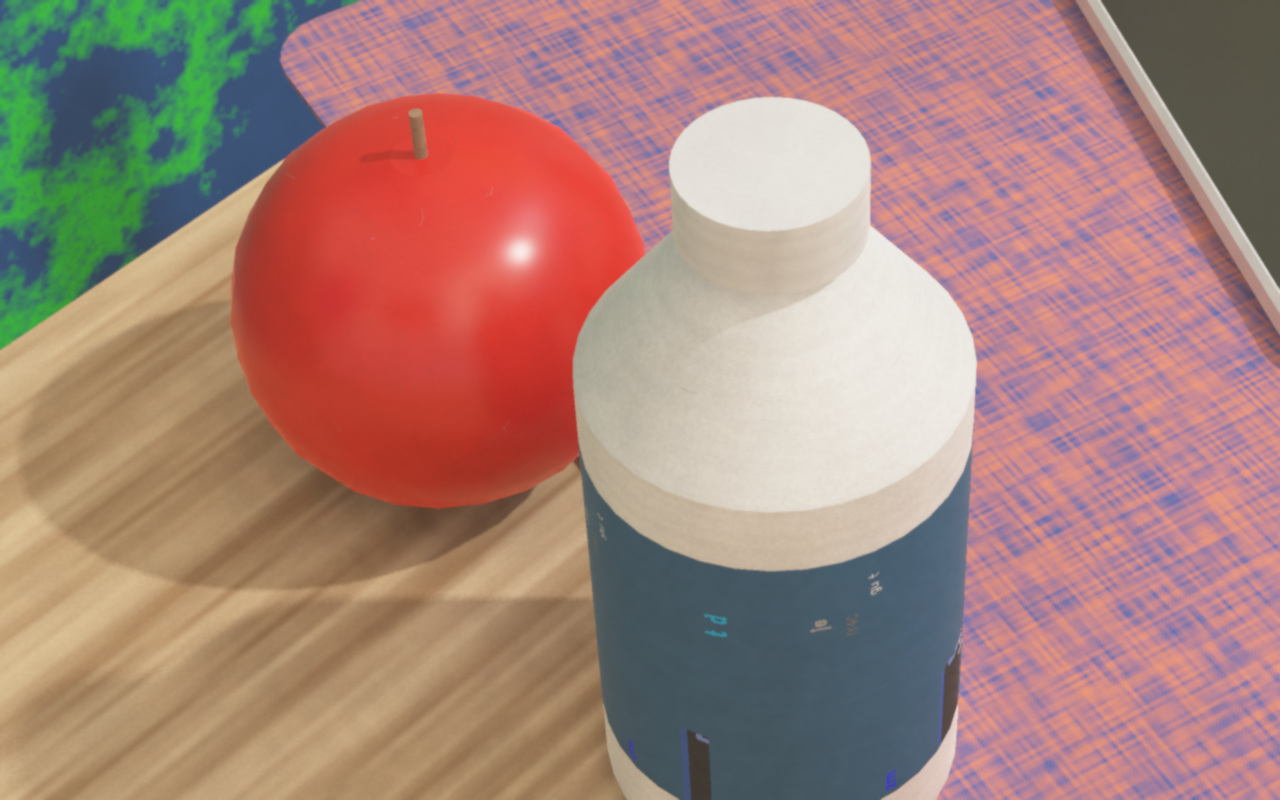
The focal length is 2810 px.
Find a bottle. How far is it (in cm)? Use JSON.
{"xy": [776, 480], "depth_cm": 42.6}
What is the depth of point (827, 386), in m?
0.424
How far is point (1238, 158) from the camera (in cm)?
60.8
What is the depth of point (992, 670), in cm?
52.5
